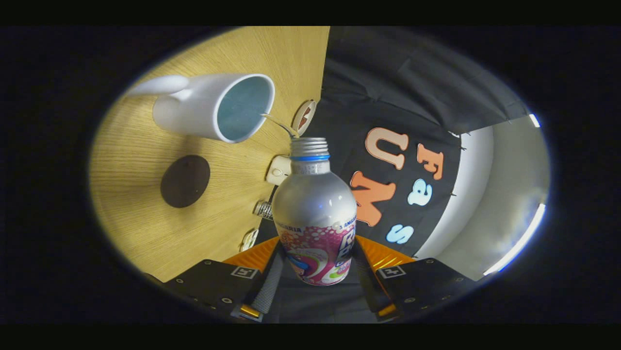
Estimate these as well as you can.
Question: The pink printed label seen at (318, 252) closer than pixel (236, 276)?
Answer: No.

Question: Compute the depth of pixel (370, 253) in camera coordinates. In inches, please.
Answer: The camera sees pixel (370, 253) at a depth of 4.1 in.

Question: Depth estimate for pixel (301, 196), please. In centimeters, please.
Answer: The depth of pixel (301, 196) is 10.0 cm.

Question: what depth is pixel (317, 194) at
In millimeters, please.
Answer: Measured from the camera, pixel (317, 194) is 100 mm away.

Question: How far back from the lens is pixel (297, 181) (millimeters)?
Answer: Seen from the camera, pixel (297, 181) lies at a depth of 106 mm.

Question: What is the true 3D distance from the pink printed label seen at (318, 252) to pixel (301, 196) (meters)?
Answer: The straight-line distance between the pink printed label seen at (318, 252) and pixel (301, 196) is 0.052 m.

